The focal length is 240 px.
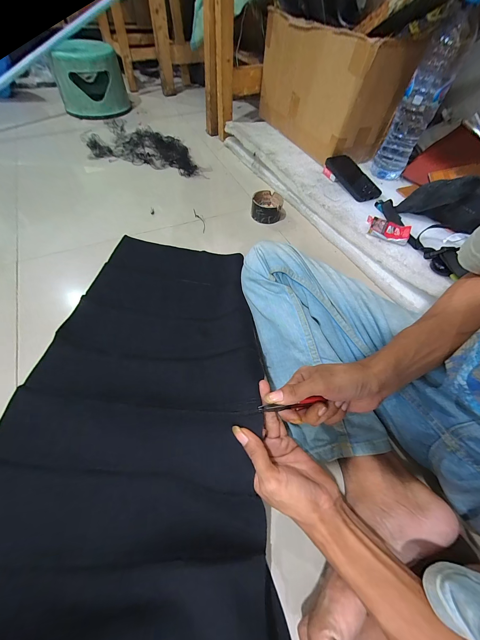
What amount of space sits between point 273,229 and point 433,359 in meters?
0.483

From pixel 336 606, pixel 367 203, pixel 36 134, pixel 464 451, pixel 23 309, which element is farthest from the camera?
pixel 36 134

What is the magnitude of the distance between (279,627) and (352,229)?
0.665 meters

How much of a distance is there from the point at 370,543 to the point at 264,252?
1.298ft

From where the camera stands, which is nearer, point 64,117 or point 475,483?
point 475,483

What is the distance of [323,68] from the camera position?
23.72 inches

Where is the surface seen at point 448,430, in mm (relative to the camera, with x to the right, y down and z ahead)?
(238, 127, 280)

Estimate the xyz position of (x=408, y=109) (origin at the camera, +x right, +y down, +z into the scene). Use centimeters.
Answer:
(41.0, -51.2, 59.4)

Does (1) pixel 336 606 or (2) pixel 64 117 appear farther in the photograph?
(2) pixel 64 117

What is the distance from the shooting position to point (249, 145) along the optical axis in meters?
0.744

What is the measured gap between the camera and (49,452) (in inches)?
13.42

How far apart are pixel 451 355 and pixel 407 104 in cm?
65.1

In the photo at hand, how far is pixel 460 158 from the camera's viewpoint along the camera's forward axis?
2.122ft

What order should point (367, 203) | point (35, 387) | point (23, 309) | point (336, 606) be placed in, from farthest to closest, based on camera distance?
point (367, 203) > point (23, 309) > point (35, 387) > point (336, 606)

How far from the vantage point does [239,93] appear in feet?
2.631

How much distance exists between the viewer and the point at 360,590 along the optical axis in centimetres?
20.4

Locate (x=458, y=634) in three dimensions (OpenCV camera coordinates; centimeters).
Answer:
(16.0, 23.0, 17.9)

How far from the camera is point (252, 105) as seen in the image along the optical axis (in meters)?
1.087

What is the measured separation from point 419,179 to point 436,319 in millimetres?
594

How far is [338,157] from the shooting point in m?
0.686

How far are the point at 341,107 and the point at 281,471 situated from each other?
794mm

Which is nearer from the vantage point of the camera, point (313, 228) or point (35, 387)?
point (35, 387)

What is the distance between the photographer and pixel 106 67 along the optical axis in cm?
80.4
